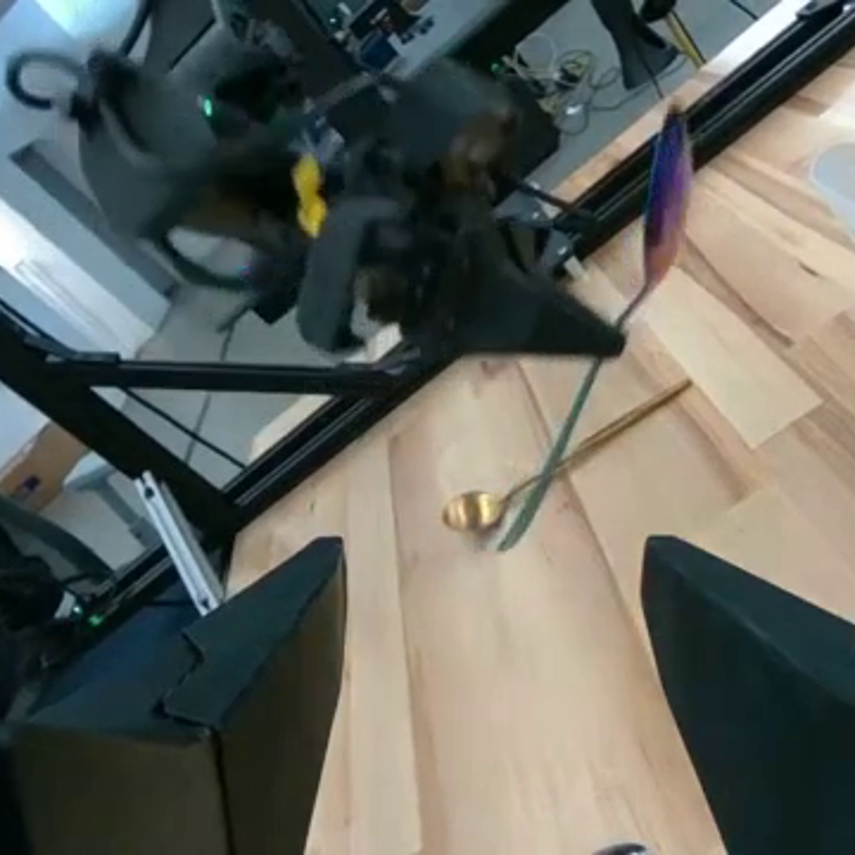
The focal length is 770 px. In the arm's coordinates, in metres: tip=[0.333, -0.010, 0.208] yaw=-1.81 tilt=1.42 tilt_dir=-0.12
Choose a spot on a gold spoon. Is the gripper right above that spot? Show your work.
Gold spoon: at (473, 511)
Where the gripper would land: below the image
Error right in the image: about -0.134 m
Error up in the image: about 0.316 m
Image right, in the arm's axes = (cos(yaw), sin(yaw)) = (cos(-1.81), sin(-1.81)) = (-0.237, -0.972)
Image up, in the arm's axes = (-sin(yaw), cos(yaw)) = (0.972, -0.237)
Move = error right * image right + error up * image up = -0.134 * (-0.237, -0.972) + 0.316 * (0.972, -0.237) = (0.339, 0.055) m
New position = tip + move = (0.333, -0.010) + (0.339, 0.055) = (0.672, 0.045) m
Length of the move = sqrt(0.339^2 + 0.055^2) = 0.343 m
Lined up (within 0.02 m)? 0.343 >= 0.02, so no
